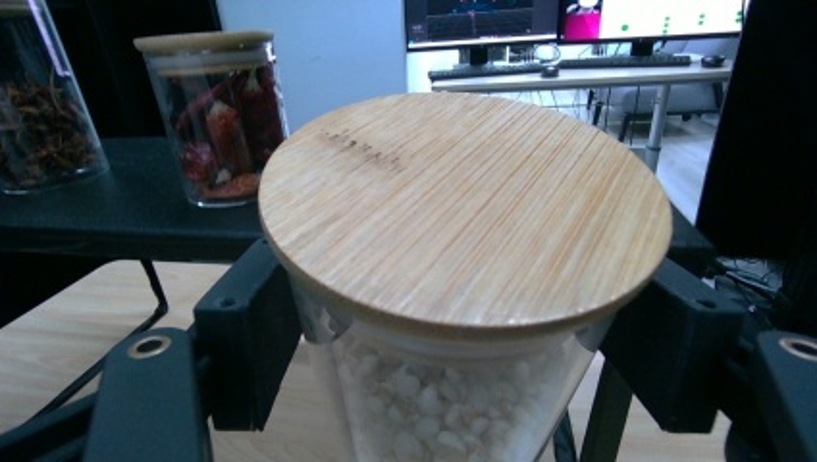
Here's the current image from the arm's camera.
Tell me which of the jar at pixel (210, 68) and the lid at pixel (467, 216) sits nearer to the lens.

lid

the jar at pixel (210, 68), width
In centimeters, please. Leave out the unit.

5.0

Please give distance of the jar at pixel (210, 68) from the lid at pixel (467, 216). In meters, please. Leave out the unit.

0.148

